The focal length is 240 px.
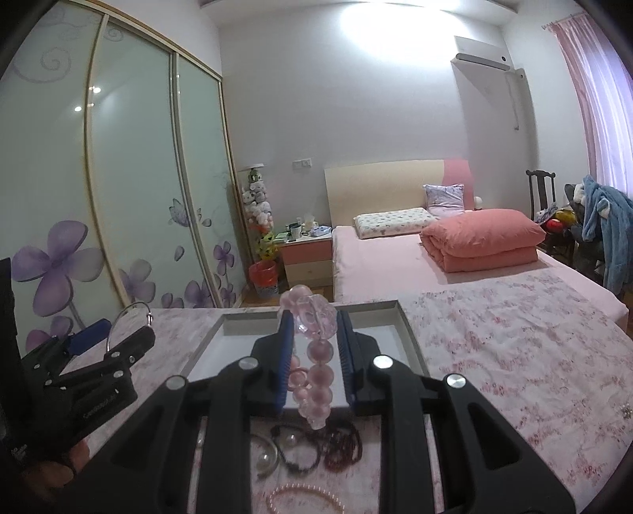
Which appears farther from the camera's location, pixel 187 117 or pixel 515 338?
pixel 187 117

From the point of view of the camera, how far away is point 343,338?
3.82 inches

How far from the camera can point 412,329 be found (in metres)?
0.313

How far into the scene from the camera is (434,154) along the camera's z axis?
2.034 metres

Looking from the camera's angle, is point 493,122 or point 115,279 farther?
point 493,122

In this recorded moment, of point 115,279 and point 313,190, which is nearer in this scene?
point 115,279

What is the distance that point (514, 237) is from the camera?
97.1 cm

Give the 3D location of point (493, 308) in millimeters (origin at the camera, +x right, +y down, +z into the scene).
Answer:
(327, 94, 352)

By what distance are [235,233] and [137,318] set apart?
1.738 metres

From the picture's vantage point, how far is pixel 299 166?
7.199 ft

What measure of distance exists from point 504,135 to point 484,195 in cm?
79.9

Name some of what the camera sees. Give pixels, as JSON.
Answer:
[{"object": "bangle", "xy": [137, 308]}, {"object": "clear ring", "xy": [265, 459]}, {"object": "pink bead bracelet", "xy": [319, 380]}]

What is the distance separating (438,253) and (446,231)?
18.1 cm

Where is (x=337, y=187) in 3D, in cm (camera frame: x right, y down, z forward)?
(20.5, -65.1, 216.9)

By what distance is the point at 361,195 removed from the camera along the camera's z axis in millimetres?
2165

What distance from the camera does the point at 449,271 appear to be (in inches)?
44.87

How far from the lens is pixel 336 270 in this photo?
4.739 feet

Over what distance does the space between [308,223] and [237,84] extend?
1.661 m
